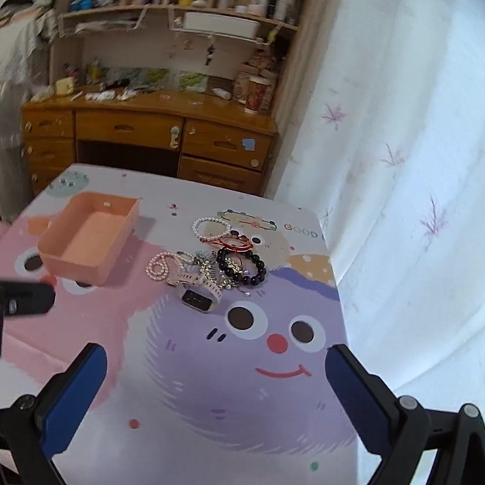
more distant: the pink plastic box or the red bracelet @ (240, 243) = the red bracelet
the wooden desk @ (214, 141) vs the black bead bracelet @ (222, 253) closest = the black bead bracelet
